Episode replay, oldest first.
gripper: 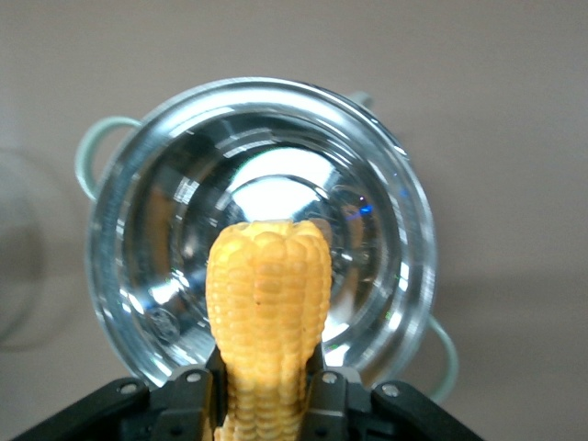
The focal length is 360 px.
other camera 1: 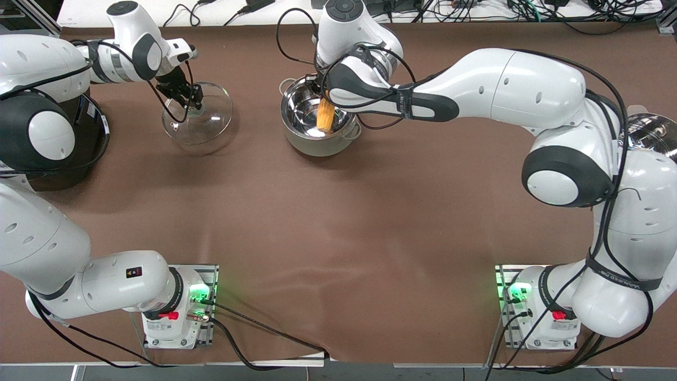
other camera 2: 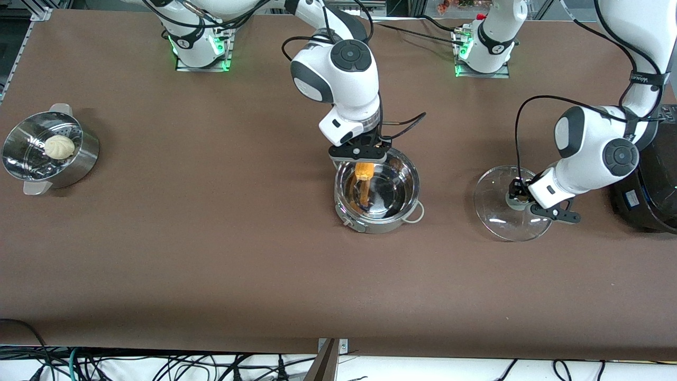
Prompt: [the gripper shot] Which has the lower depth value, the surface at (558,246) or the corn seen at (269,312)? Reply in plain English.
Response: The corn seen at (269,312) is in front.

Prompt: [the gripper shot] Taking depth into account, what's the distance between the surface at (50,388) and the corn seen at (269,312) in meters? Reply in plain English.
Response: About 0.445 meters, straight-line.

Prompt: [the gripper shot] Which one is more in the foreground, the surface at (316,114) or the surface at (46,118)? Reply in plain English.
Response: That would be the surface at (316,114).

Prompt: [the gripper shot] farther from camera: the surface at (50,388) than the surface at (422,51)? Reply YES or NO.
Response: YES

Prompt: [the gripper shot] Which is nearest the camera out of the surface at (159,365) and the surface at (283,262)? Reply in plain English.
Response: It looks like the surface at (283,262) is nearer.

